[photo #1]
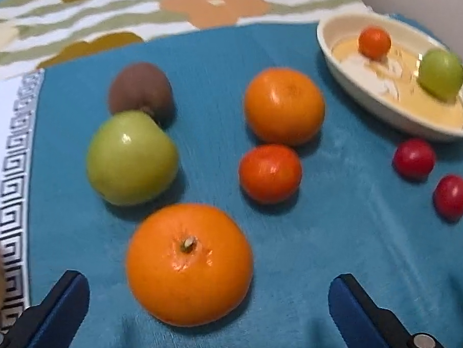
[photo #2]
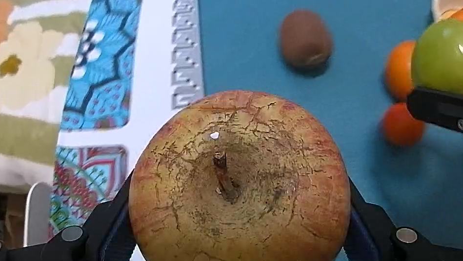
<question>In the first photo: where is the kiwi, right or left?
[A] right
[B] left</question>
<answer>[B]</answer>
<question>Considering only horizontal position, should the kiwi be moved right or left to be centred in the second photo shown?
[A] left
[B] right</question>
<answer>[A]</answer>
